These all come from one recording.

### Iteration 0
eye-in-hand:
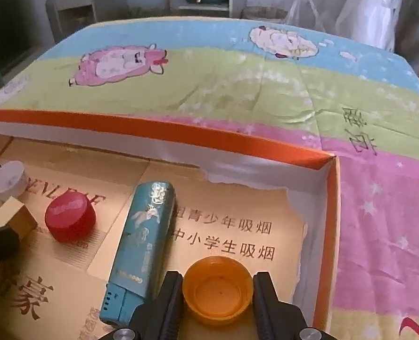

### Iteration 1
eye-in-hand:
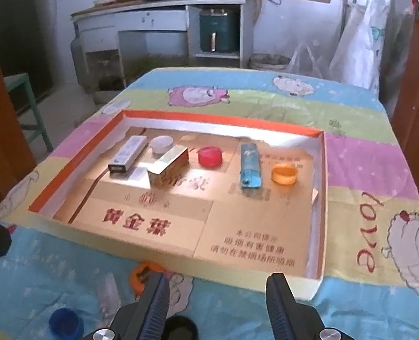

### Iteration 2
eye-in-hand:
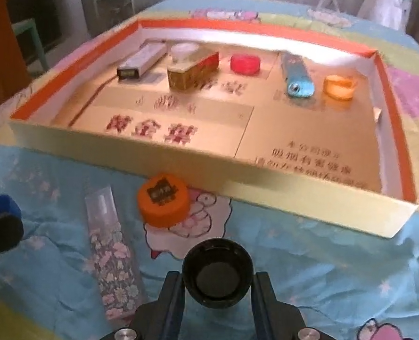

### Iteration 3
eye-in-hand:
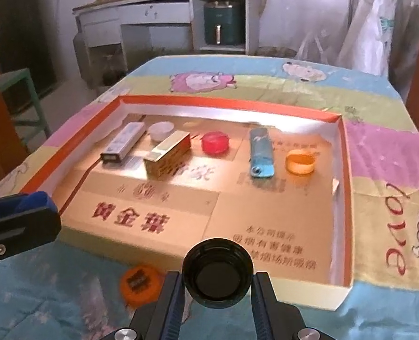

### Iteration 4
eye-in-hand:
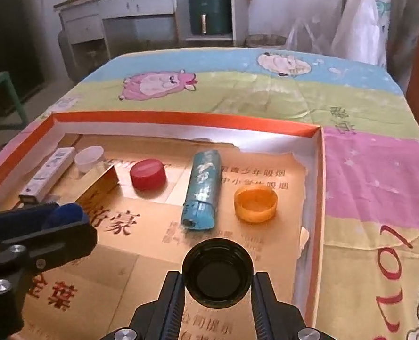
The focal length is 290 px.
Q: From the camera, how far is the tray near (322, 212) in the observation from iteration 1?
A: 26.1 centimetres
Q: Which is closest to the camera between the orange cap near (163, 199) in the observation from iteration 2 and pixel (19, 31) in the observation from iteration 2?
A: the orange cap near (163, 199) in the observation from iteration 2
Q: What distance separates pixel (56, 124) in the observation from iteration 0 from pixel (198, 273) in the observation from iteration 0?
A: 15.4 centimetres
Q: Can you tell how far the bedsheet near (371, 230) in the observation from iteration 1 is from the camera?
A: 26.7 centimetres
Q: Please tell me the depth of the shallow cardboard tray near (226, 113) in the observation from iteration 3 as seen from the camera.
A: 36.3 centimetres
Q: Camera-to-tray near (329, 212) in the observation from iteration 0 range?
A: 12.8 centimetres
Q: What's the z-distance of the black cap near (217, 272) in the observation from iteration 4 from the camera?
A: 11.9 centimetres
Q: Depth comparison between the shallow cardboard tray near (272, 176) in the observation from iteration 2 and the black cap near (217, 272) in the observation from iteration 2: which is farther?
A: the shallow cardboard tray
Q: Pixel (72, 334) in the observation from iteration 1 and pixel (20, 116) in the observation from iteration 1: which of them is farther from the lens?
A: pixel (20, 116) in the observation from iteration 1
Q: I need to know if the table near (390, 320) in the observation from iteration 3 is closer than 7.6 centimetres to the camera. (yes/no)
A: no
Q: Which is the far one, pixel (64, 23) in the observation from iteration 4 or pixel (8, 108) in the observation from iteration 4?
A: pixel (8, 108) in the observation from iteration 4
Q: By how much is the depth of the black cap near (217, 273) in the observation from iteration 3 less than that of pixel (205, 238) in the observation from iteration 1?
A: 15.2 centimetres
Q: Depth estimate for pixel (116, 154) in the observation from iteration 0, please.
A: 19.4 centimetres
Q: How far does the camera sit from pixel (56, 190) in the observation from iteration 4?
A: 24.9 centimetres
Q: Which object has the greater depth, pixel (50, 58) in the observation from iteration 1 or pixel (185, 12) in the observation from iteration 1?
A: pixel (50, 58) in the observation from iteration 1
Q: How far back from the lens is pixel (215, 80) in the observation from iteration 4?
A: 40.0 centimetres
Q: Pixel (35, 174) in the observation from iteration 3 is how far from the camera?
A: 26.8 centimetres
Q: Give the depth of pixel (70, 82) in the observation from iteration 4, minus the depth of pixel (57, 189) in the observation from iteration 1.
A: 202.2 centimetres
